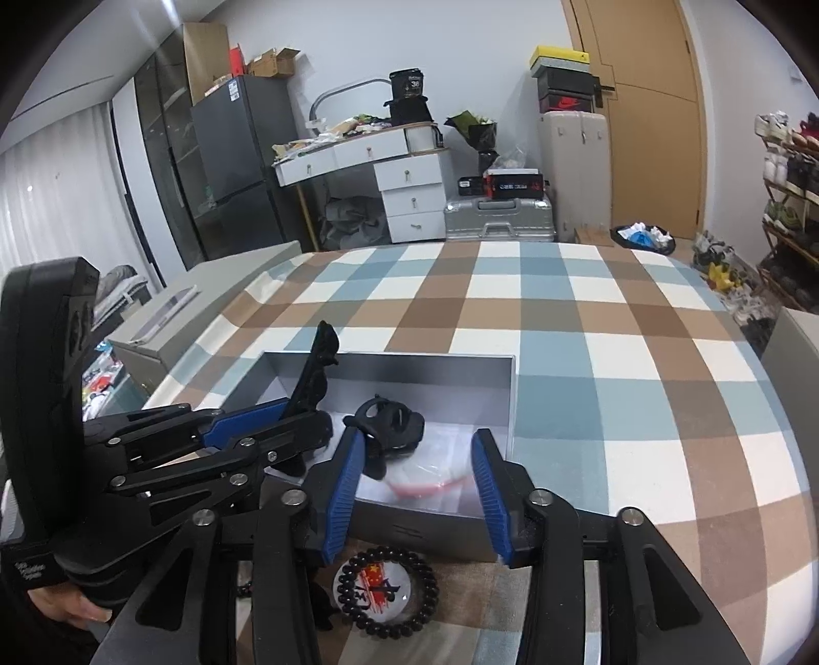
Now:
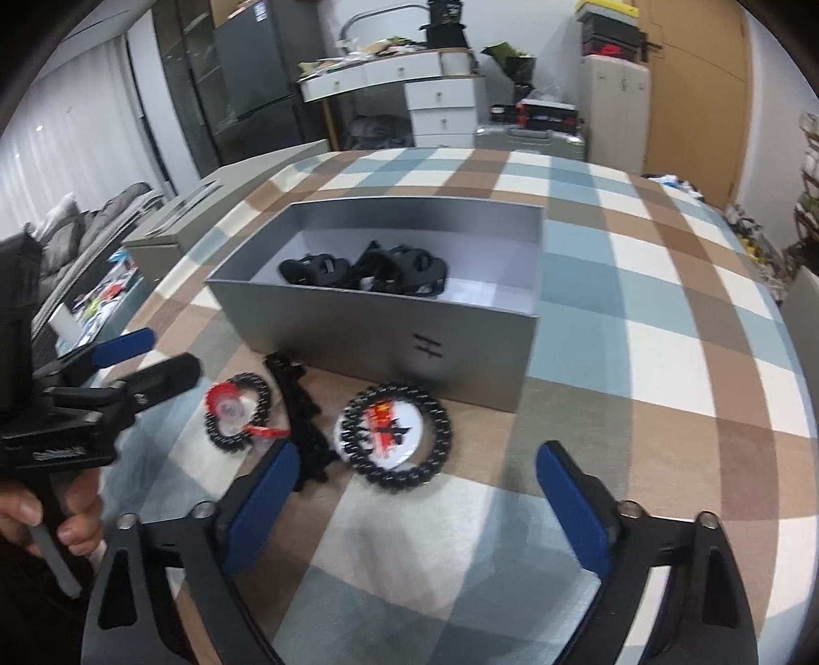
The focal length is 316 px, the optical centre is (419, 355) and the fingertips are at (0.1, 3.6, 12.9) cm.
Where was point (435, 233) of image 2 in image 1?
[410, 384]
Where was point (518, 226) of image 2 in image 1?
[490, 376]
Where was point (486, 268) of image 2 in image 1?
[462, 412]
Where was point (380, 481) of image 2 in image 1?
[377, 633]
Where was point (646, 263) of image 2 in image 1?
[623, 363]
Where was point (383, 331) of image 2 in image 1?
[365, 518]
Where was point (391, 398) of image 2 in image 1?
[380, 561]
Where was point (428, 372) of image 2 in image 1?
[411, 541]
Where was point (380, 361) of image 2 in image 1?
[367, 532]
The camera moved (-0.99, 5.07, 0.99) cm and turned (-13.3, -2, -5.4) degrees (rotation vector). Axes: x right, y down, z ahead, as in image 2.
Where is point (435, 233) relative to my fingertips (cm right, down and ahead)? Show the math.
Same point in image 1: (410, 384)
Lens distortion: too large to triangulate
Depth by eye ~ 19.4 cm
Right of the camera ~ 1.0 cm
Down from the camera ~ -7.9 cm
Offset = (right, down, depth) - fingertips = (1.0, -7.9, 19.4) - (0.1, 3.6, 12.9) = (0.9, -11.5, 6.5) cm
Between the fingers? no
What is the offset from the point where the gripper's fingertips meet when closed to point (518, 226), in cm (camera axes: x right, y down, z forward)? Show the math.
Same point in image 1: (490, 376)
Lens distortion: too large to triangulate
Depth by eye ~ 17.1 cm
Right of the camera ~ 5.9 cm
Down from the camera ~ -7.7 cm
Offset = (right, down, depth) - fingertips = (5.9, -7.7, 17.1) - (0.1, 3.6, 12.9) = (5.8, -11.3, 4.2) cm
Between the fingers? no
